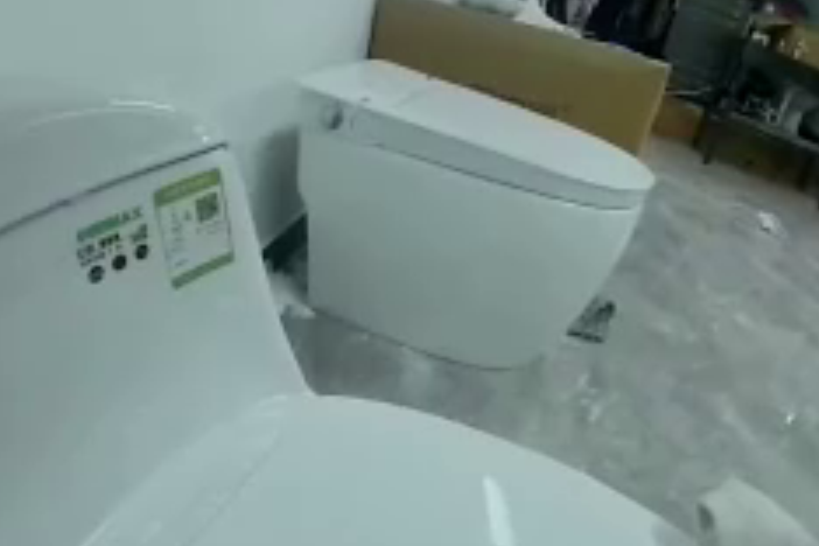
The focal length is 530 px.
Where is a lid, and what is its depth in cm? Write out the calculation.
Location: (414, 113)
Edge pixels: (307, 79), (645, 192)
Size in the image = √((645 − 307)² + (192 − 79)²) = 356 px
Real size ≈ 65.6 cm
Distance = focal length × real size / size in the image = 530 × 65.6 / 356 = 97.7 cm
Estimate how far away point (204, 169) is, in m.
0.321
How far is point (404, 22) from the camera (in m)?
1.358
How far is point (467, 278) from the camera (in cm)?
102.4
